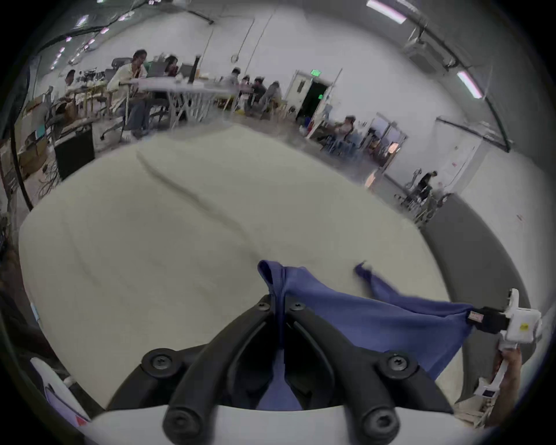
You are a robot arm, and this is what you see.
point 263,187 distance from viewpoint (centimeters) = 60
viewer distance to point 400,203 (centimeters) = 393
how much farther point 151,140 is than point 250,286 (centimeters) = 23
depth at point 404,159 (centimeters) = 536
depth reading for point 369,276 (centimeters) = 45
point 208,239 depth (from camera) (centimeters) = 36
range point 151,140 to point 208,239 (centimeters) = 64
